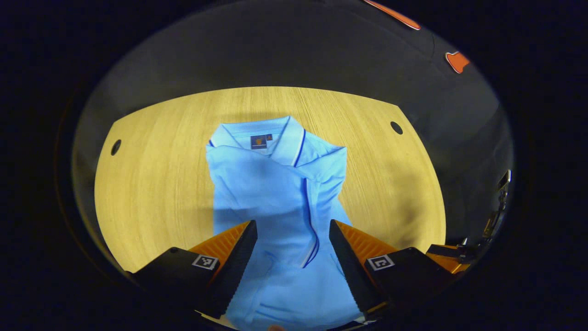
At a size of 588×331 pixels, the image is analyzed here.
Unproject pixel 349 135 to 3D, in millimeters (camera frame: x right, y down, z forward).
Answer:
(132, -92, 322)

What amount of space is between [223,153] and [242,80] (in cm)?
23.2

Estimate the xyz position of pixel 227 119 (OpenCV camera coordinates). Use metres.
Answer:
(-0.144, -0.122, 0.277)

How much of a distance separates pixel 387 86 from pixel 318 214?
1.708 ft

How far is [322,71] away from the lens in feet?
0.990

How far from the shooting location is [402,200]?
276 mm

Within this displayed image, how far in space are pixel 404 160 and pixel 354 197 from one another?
23.0cm

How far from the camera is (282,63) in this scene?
0.265m

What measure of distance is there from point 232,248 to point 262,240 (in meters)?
0.113

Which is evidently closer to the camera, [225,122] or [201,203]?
[201,203]

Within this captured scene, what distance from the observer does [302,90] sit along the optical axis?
36.0 cm

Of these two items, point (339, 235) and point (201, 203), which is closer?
point (339, 235)

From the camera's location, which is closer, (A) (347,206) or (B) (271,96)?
(A) (347,206)

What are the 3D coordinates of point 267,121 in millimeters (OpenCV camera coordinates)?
(-55, -113, 285)

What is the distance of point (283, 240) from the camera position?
19.5cm

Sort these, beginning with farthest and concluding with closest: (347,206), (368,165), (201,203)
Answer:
1. (368,165)
2. (347,206)
3. (201,203)

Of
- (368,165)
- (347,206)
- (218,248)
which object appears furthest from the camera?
(368,165)

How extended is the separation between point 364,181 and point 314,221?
14.1 cm

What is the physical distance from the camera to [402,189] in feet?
0.950

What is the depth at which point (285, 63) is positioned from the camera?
266 mm

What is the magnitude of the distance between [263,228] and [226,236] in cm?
10.2

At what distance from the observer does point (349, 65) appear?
0.277 metres

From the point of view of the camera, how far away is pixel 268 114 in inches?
11.89
